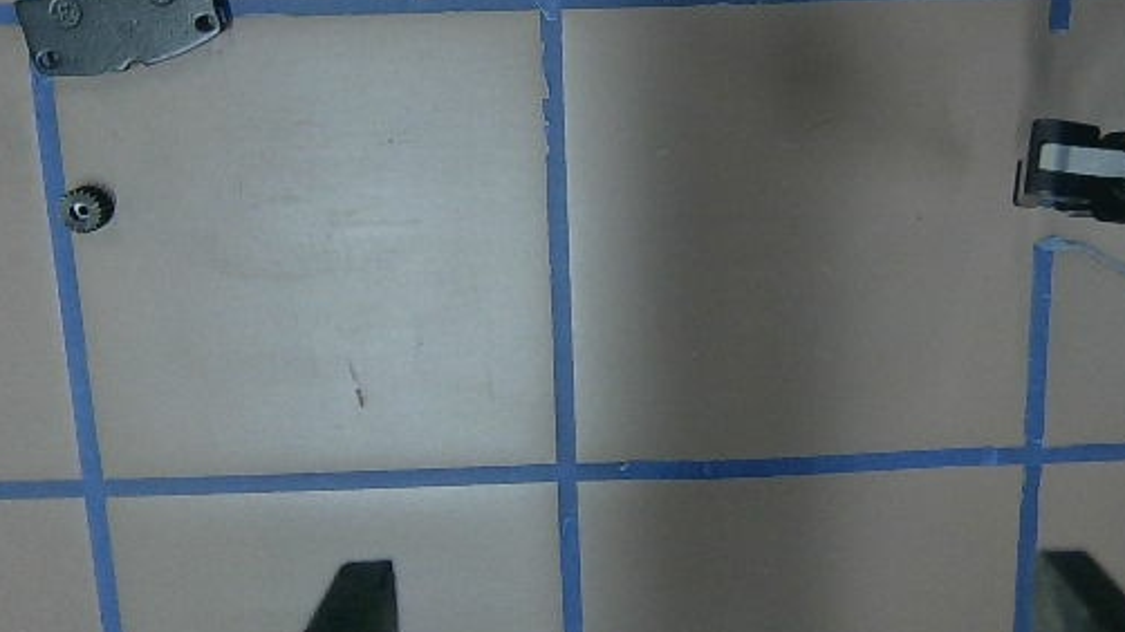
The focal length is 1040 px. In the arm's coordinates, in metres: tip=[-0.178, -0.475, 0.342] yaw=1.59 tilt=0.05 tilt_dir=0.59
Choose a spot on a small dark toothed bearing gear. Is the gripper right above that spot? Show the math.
Small dark toothed bearing gear: pixel (90, 205)
Going straight down, the gripper lands at: (637, 209)
Gap right in the picture ~ -0.259 m
Gap up in the picture ~ 0.010 m
Picture right, in the arm's axes = (cos(yaw), sin(yaw)) = (cos(1.59), sin(1.59)) = (-0.019, 1.000)
Picture up, in the arm's axes = (-sin(yaw), cos(yaw)) = (-1.000, -0.019)
Move = gap right * picture right + gap up * picture up = -0.259 * (-0.019, 1.000) + 0.010 * (-1.000, -0.019) = (-0.005, -0.259) m
Goal = tip + move = (-0.178, -0.475) + (-0.005, -0.259) = (-0.183, -0.734) m
Distance to move = sqrt((-0.005)**2 + (-0.259)**2) = 0.259 m
Lined up (within 0.02 m)? 0.259 >= 0.02, so no
